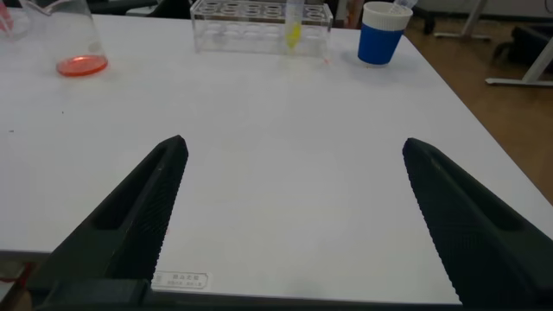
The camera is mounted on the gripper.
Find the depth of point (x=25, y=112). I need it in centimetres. 35.6cm
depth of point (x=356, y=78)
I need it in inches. 18.4in
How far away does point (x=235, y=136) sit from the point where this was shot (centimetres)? 34.2cm
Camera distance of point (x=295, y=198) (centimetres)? 27.7cm
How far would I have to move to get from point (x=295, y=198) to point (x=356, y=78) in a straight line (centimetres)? 28.2cm
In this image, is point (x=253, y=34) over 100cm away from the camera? no
